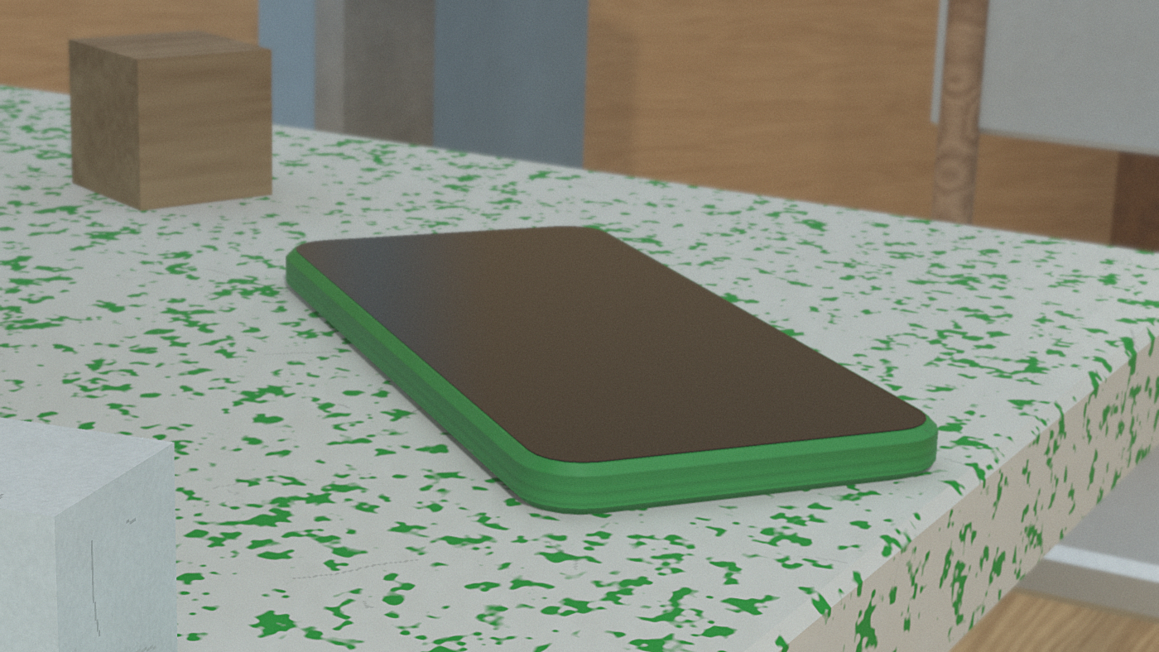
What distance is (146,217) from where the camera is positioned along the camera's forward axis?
1.665ft

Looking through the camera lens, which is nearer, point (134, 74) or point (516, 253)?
point (516, 253)

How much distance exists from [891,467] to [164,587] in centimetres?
12.5

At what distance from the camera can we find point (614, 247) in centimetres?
45.9

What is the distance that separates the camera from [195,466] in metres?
0.344

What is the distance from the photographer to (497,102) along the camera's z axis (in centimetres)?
243.8

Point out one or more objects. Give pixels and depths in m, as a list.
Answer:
- cube (170, 118): 0.512 m

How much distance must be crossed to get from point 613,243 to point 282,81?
177.5 cm

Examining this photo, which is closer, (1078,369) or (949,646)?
(949,646)

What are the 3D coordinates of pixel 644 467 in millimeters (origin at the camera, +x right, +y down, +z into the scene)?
(10, 21, 329)

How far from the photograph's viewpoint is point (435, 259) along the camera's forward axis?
0.444 meters

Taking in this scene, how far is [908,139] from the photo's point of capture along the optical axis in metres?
3.040

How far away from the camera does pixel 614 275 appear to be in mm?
436

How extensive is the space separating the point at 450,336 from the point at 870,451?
0.084 m

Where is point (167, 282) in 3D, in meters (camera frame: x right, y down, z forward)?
(-0.084, -0.009, 0.451)

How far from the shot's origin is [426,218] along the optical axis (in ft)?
1.694

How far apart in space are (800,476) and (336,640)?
3.50 inches

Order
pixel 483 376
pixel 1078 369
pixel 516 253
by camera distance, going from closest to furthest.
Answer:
pixel 483 376, pixel 1078 369, pixel 516 253
